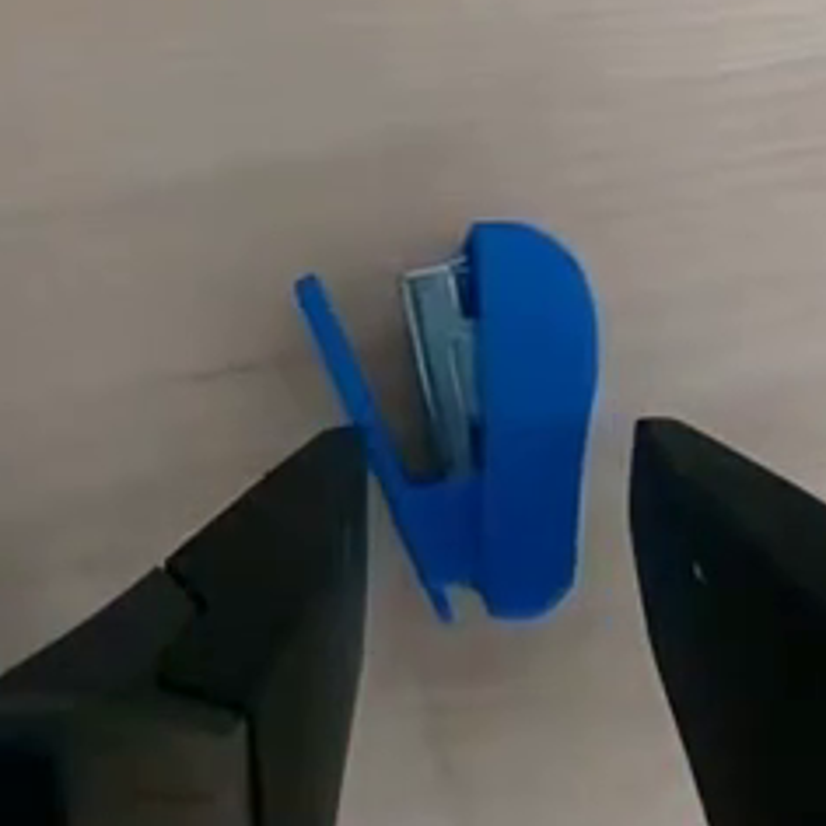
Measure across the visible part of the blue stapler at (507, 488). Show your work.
True size ≈ 3.7 cm
Edge pixels: (433, 266), (548, 611)
Size in the image = sqrt((548 - 433)^2 + (611 - 266)^2) = 364 px
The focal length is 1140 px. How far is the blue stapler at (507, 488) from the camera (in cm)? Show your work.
Distance = focal length * true size / size in the image = 1140 * 3.7 / 364 = 11.6 cm
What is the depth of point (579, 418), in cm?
11.5
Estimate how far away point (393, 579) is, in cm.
12.7
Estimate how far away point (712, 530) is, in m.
0.08
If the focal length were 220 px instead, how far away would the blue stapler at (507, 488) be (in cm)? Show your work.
Distance = focal length * true size / size in the image = 220 * 3.7 / 364 = 2.2 cm
